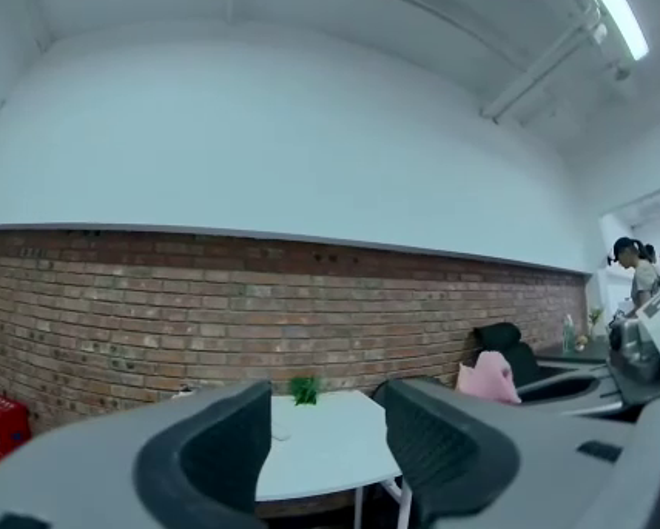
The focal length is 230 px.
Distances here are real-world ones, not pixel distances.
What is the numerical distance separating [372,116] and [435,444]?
4.840 ft

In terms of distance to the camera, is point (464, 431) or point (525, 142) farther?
point (525, 142)

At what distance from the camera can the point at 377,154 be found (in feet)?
3.743

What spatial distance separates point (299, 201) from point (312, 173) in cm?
15.7

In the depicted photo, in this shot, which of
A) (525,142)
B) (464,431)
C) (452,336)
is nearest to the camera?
(464,431)

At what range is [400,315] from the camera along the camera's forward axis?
1123 millimetres

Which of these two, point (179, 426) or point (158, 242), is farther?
point (158, 242)

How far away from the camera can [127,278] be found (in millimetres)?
814

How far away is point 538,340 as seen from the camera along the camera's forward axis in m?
1.418

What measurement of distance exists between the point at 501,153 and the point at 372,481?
2250 mm

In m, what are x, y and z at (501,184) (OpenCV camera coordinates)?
(1.268, -0.602, 1.446)

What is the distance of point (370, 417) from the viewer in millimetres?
677

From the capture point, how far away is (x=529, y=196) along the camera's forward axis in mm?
1556

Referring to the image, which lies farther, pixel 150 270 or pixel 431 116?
pixel 431 116

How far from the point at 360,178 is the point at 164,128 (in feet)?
3.143

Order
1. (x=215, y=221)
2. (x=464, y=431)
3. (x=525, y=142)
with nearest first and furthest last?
(x=464, y=431) < (x=215, y=221) < (x=525, y=142)

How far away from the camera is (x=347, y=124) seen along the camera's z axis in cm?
113.6

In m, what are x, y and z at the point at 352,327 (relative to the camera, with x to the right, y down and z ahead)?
(0.103, 0.292, 1.042)

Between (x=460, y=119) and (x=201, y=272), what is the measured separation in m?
2.001

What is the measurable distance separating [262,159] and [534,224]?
1.988 metres

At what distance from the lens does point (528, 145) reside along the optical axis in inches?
71.18

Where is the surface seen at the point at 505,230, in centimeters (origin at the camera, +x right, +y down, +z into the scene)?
(116.7, -23.3, 133.3)

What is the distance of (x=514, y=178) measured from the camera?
5.024ft
